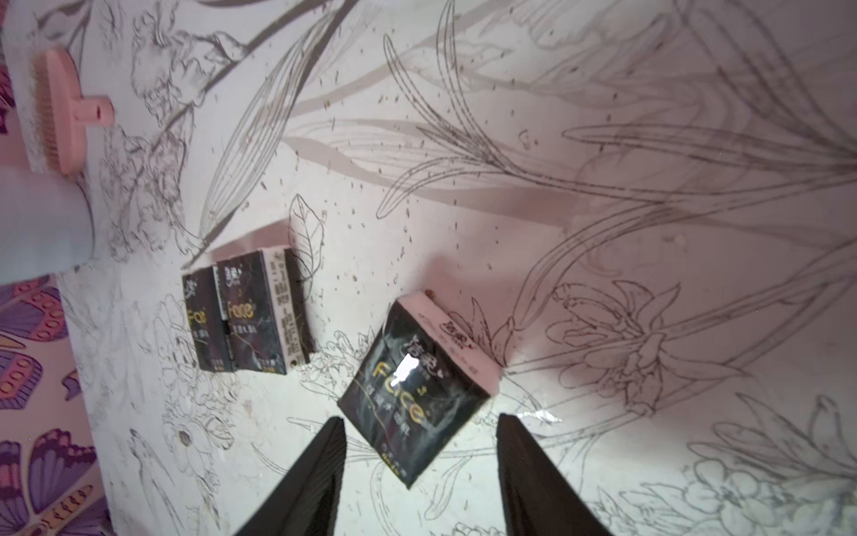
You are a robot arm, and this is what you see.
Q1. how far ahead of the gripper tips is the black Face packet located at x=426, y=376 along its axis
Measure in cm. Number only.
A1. 1.8

